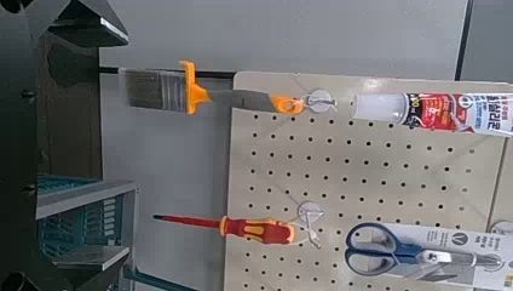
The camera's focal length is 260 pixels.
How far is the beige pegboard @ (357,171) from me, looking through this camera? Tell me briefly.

About 40.1 cm from the camera.

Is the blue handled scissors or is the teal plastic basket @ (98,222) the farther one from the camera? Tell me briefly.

The teal plastic basket lies farther out.

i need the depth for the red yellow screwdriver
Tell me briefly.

That's 34.1 cm.

